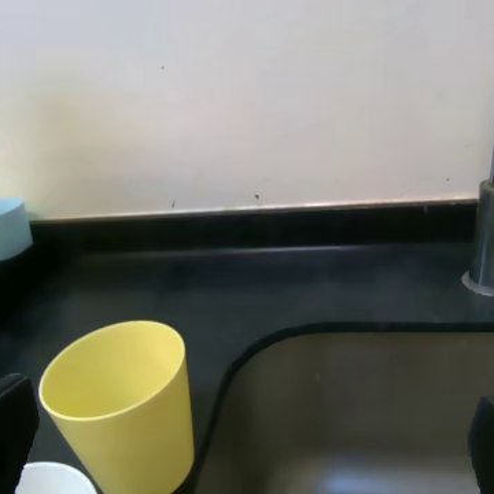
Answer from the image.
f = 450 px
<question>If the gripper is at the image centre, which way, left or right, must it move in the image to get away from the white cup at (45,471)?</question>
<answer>Right.</answer>
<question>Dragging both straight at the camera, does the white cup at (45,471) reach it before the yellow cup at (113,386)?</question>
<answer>Yes.</answer>
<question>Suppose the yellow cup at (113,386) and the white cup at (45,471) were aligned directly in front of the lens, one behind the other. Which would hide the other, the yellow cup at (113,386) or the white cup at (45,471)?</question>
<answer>The white cup.</answer>
